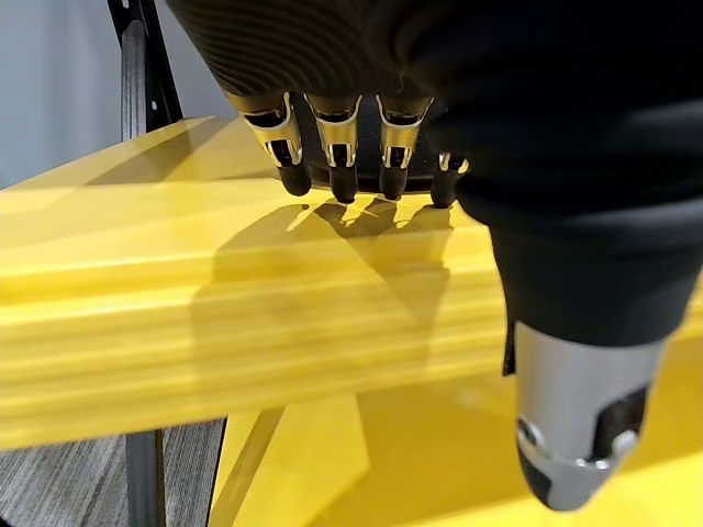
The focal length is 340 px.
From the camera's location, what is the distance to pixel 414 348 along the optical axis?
147mm

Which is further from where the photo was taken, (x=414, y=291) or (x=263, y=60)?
(x=414, y=291)

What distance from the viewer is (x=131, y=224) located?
0.495 feet

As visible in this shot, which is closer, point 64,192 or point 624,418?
point 624,418

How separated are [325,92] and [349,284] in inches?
2.45

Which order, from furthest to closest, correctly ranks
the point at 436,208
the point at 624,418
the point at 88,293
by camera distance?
the point at 436,208, the point at 88,293, the point at 624,418

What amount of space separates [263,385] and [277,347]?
0.018m

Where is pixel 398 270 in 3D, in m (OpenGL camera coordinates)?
(0.015, 0.005, -0.130)

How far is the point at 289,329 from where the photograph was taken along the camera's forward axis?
131 millimetres

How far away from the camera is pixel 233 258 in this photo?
0.418 ft

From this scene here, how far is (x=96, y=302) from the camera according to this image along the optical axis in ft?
0.388

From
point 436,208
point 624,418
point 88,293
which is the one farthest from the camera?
point 436,208

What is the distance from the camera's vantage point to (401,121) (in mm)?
125

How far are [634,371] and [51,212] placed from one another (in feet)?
0.749

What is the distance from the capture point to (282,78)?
85 millimetres

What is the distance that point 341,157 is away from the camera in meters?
0.150

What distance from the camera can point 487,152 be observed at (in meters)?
0.055

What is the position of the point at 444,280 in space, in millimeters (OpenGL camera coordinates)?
(33, 1, -133)

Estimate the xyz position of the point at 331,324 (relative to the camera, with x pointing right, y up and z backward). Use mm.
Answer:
(-11, -16, -133)

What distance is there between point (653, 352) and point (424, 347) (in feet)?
0.300

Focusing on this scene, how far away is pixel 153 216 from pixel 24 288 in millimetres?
58

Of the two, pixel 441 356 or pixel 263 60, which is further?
pixel 441 356

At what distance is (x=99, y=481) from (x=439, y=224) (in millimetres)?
825
